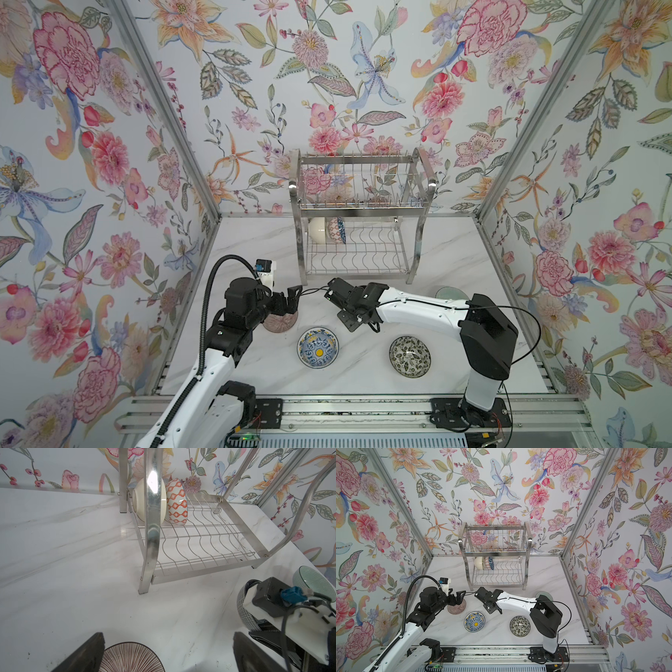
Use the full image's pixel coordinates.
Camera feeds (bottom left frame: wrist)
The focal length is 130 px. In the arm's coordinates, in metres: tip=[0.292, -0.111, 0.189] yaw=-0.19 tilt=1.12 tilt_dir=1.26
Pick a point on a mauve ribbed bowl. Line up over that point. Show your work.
Mauve ribbed bowl: pixel (131, 665)
Where the gripper would land: (145, 657)
Offset right in the picture ≈ -0.018 m
Offset up in the picture ≈ -0.008 m
Picture right, in the arm's axes = (cos(yaw), sin(yaw)) = (cos(-0.19), sin(-0.19)) = (0.982, -0.189)
Picture up, in the arm's axes = (-sin(yaw), cos(yaw)) = (0.189, 0.982)
Move = offset right * picture right + offset up * picture up = -0.018 * (0.982, -0.189) + (-0.008) * (0.189, 0.982) = (-0.019, -0.004) m
Target = tip + move = (0.292, -0.111) + (-0.019, -0.004) = (0.273, -0.115) m
Length of the move = sqrt((-0.019)^2 + (-0.004)^2) = 0.019 m
Lined up before moving (within 0.02 m)? 0.019 < 0.02, so yes
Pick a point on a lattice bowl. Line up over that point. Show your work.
Lattice bowl: pixel (176, 504)
Where the gripper would land: (145, 657)
Offset right in the picture ≈ 0.041 m
Offset up in the picture ≈ 0.296 m
Picture right, in the arm's axes = (cos(yaw), sin(yaw)) = (cos(-0.19), sin(-0.19)) = (0.982, -0.189)
Picture up, in the arm's axes = (-sin(yaw), cos(yaw)) = (0.189, 0.982)
Move = offset right * picture right + offset up * picture up = 0.041 * (0.982, -0.189) + 0.296 * (0.189, 0.982) = (0.096, 0.283) m
Target = tip + move = (0.292, -0.111) + (0.096, 0.283) = (0.388, 0.172) m
Length of the move = sqrt(0.096^2 + 0.283^2) = 0.299 m
Lined up before moving (within 0.02 m)? 0.299 >= 0.02, so no
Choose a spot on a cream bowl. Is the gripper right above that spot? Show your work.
Cream bowl: pixel (140, 502)
Where the gripper would land: (145, 657)
Offset right in the picture ≈ -0.046 m
Offset up in the picture ≈ 0.282 m
Picture right, in the arm's axes = (cos(yaw), sin(yaw)) = (cos(-0.19), sin(-0.19)) = (0.982, -0.189)
Picture up, in the arm's axes = (-sin(yaw), cos(yaw)) = (0.189, 0.982)
Move = offset right * picture right + offset up * picture up = -0.046 * (0.982, -0.189) + 0.282 * (0.189, 0.982) = (0.008, 0.286) m
Target = tip + move = (0.292, -0.111) + (0.008, 0.286) = (0.300, 0.175) m
Length of the move = sqrt(0.008^2 + 0.286^2) = 0.286 m
Lined up (within 0.02 m)? 0.286 >= 0.02, so no
